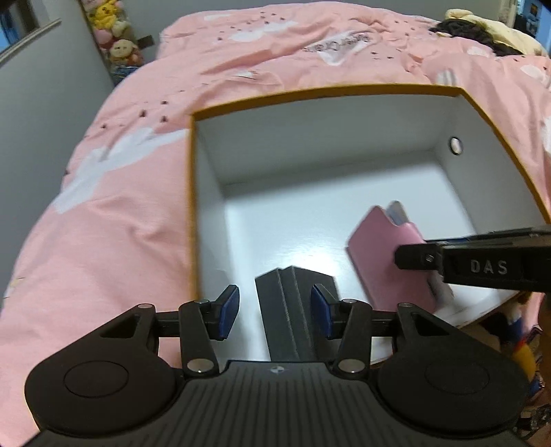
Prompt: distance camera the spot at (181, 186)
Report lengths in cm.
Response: 24.0

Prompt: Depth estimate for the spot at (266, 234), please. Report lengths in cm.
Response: 27.7

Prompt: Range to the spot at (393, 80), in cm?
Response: 31.7

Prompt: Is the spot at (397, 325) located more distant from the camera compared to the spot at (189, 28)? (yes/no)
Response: no

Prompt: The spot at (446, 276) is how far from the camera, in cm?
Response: 11.3

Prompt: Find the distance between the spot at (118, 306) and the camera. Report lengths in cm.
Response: 14.5

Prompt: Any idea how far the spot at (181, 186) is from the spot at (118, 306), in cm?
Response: 13.5

